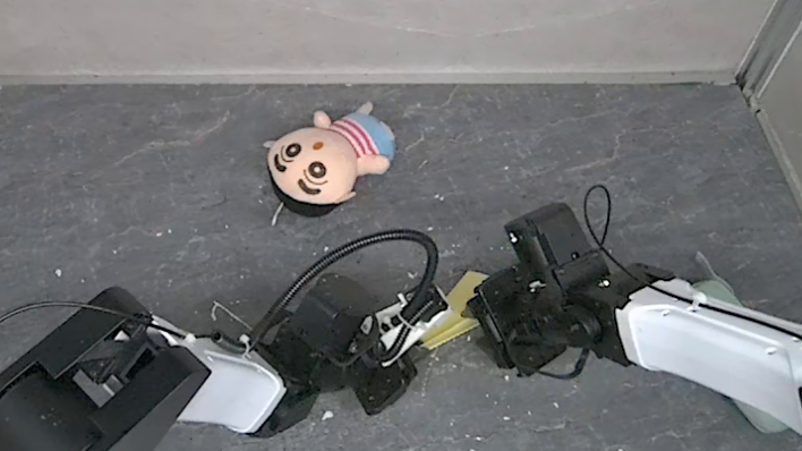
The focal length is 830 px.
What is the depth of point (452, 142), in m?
1.164
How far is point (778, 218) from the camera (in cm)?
108.9
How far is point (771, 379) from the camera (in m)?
0.526
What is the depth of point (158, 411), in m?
0.512
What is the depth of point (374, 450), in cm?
88.3
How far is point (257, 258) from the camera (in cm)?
103.4
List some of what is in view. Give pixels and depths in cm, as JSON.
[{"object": "plush doll toy", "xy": [316, 168], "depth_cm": 102.4}]
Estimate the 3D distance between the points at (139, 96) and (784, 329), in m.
0.908
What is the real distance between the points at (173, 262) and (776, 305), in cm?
73.8
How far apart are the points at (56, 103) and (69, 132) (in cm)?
7.0
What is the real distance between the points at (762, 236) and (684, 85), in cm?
27.6
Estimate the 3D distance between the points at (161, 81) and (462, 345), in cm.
59.8
